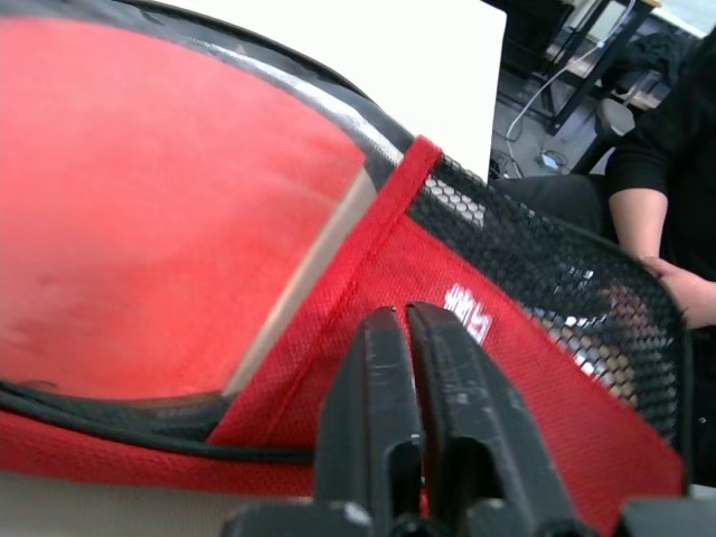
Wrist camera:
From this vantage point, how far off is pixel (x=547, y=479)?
58 millimetres.
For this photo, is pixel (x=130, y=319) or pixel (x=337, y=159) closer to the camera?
Pixel (x=130, y=319).
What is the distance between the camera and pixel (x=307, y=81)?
197 millimetres.
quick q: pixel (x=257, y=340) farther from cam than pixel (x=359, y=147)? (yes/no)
No.
